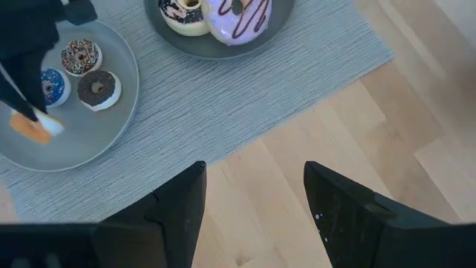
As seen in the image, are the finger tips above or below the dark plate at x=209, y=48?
below
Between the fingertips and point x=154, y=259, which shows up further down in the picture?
point x=154, y=259
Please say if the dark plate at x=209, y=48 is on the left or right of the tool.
left
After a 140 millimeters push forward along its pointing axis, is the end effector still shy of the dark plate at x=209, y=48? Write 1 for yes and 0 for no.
1
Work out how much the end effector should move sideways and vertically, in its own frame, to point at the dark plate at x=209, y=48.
left: 47 millimeters and up: 47 millimeters
